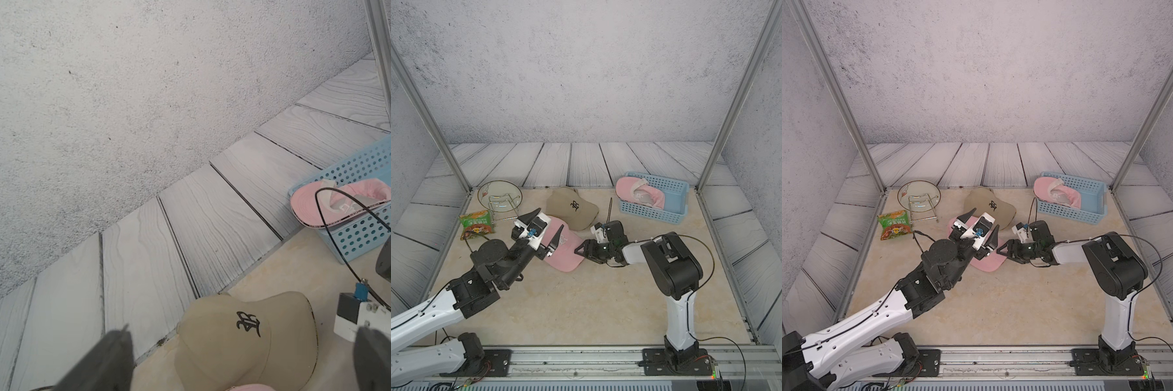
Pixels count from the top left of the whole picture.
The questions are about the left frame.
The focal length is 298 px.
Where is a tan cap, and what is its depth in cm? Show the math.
Position in the image: (241, 342)
Edges: (174, 357), (318, 336)
Size in pixels = √((318 - 174)² + (357 - 336)²) = 146 px
Physical size ≈ 21.4 cm
Distance = focal length × physical size / size in pixels = 298 × 21.4 / 146 = 43.7 cm
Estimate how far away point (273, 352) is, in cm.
44.9
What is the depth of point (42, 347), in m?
0.569
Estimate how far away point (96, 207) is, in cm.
73.1
